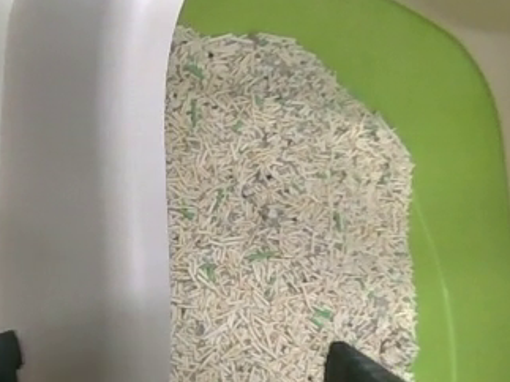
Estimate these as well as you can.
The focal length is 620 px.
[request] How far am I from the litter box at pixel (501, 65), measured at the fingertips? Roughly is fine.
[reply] 252mm
